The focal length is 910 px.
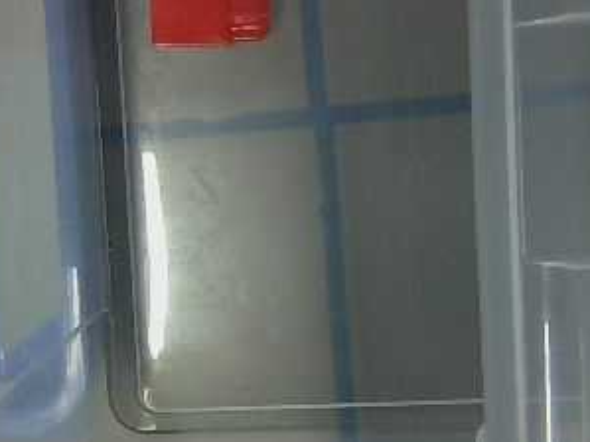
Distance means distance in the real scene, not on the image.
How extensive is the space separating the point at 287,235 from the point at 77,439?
0.147 metres

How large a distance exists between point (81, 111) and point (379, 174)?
0.513ft

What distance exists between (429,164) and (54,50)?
199mm

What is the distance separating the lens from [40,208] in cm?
39.4

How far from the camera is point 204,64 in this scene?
46.9cm

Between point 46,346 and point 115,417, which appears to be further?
point 115,417

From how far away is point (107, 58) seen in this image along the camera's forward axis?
1.532 ft

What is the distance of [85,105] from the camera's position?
455 millimetres

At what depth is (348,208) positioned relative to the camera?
483mm

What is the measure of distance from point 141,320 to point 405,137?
171 millimetres

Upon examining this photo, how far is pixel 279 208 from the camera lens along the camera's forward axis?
482 mm

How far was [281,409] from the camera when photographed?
1.638 ft

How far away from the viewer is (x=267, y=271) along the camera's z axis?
1.598 feet

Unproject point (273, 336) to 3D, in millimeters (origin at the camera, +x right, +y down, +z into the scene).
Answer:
(-12, 62, 492)

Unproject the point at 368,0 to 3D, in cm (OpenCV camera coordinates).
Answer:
(3.7, -11.2, 46.6)

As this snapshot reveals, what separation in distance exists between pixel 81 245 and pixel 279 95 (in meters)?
0.127

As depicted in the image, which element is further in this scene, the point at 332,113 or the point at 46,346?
the point at 332,113

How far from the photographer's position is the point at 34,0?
0.387m

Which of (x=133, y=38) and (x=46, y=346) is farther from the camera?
(x=133, y=38)

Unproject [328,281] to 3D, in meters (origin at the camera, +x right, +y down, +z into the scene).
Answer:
(0.018, 0.032, 0.489)

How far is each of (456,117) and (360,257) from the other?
88 millimetres
